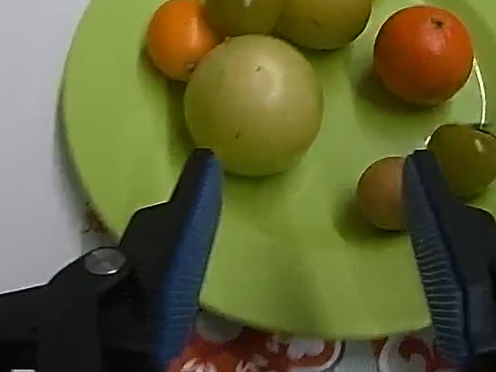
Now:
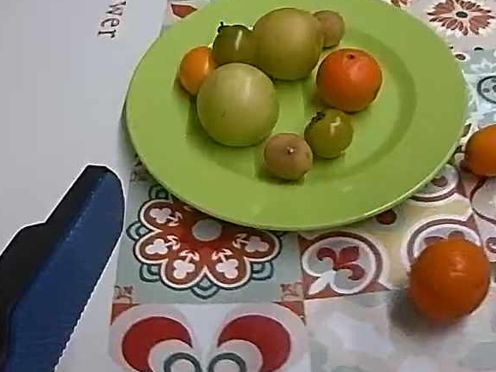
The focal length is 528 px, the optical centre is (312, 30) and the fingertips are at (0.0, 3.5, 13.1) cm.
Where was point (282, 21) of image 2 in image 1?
out of view
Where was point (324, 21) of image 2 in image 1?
out of view
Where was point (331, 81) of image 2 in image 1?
[404, 60]
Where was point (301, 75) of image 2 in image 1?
[343, 41]
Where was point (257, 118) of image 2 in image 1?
[293, 132]
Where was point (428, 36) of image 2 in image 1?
out of view
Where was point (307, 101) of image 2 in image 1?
[355, 86]
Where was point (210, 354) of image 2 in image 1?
out of view
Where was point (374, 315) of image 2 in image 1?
out of view
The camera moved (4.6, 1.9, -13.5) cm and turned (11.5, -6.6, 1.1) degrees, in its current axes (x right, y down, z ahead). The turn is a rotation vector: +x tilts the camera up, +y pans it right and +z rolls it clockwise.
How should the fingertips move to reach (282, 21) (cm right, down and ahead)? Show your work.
Same point in image 1: out of view, so can't triangulate
Depth ≈ 34.0 cm
Right of the camera = (x − centre x) × depth ÷ focal length = (282 − 312) × 34.0 ÷ 528 = -1.9 cm
Down from the camera = (y − centre y) × depth ÷ focal length = (21 − 30) × 34.0 ÷ 528 = -0.6 cm
Offset = (right, down, depth) − fingertips = (-1.9, -0.6, 34.0) − (0.0, 3.5, 13.1) = (-1.9, -4.1, 20.9) cm
Between the fingers? no
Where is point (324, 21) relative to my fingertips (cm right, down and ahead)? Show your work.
Same point in image 1: out of view, so can't triangulate
Depth ≈ 37.4 cm
Right of the camera = (x − centre x) × depth ÷ focal length = (324 − 312) × 37.4 ÷ 528 = 0.8 cm
Down from the camera = (y − centre y) × depth ÷ focal length = (21 − 30) × 37.4 ÷ 528 = -0.6 cm
Offset = (right, down, depth) − fingertips = (0.8, -0.6, 37.4) − (0.0, 3.5, 13.1) = (0.8, -4.1, 24.3) cm
Between the fingers? no
